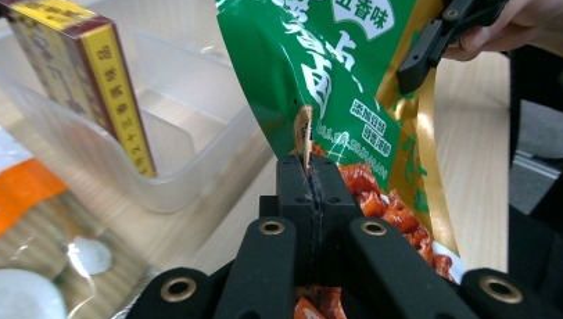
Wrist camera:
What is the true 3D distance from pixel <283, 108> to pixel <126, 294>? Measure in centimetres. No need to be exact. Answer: roughly 14 cm
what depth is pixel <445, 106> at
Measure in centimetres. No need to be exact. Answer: roughly 35 cm
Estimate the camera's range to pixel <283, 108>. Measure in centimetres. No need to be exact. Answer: roughly 13 cm
